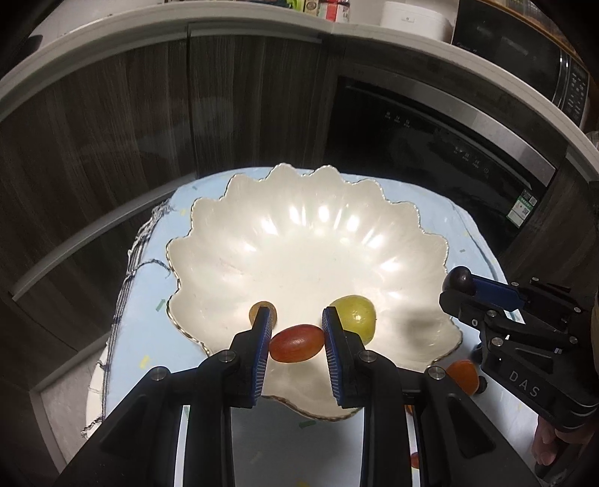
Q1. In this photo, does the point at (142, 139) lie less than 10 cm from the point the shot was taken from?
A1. no

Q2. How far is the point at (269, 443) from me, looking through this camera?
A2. 14.1 cm

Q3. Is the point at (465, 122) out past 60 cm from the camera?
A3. no

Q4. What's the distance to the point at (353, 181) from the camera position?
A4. 40.3 cm

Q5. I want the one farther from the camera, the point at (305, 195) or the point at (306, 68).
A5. the point at (306, 68)

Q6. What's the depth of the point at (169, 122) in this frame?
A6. 34.0 cm

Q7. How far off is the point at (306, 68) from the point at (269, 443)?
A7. 71.0 cm

